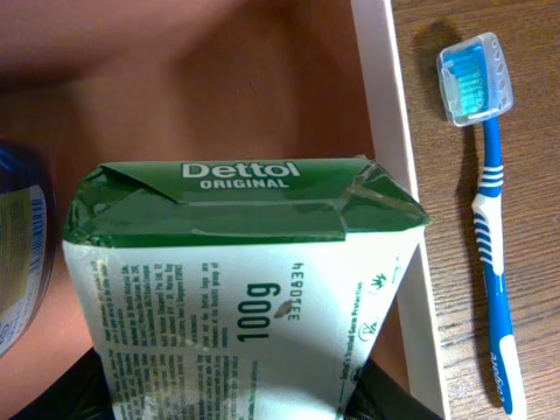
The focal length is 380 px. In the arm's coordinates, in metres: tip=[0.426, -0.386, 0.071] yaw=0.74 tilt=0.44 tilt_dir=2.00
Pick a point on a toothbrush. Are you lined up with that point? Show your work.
Toothbrush: at (471, 63)
Where the gripper would land: (224, 344)
Error right in the image ≈ 0.117 m
Error up in the image ≈ 0.097 m
Image right, in the arm's axes = (cos(yaw), sin(yaw)) = (cos(0.74), sin(0.74)) = (0.738, 0.674)
Image up, in the arm's axes = (-sin(yaw), cos(yaw)) = (-0.674, 0.738)
Move = error right · image right + error up · image up = 0.117 · (0.738, 0.674) + 0.097 · (-0.674, 0.738) = (0.021, 0.150) m
Goal = tip + move = (0.426, -0.386) + (0.021, 0.150) = (0.447, -0.236) m
Length of the move = √(0.021² + 0.150²) = 0.151 m
Lined up (within 0.02 m)? 0.151 ≥ 0.02, so no
